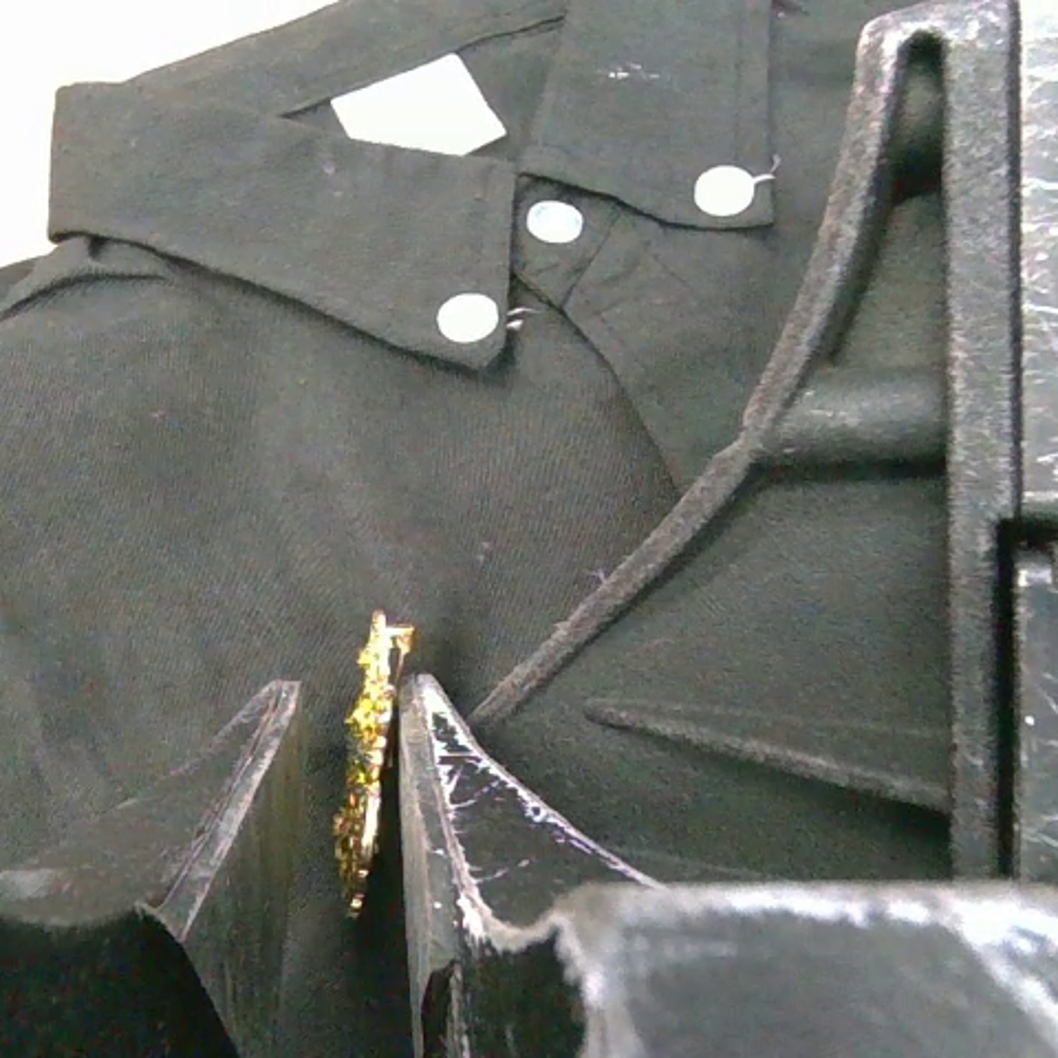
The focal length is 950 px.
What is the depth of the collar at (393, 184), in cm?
20.0
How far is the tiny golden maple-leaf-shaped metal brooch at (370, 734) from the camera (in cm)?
14.2
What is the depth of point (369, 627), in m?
0.156
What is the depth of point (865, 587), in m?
0.102
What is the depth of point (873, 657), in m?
0.102
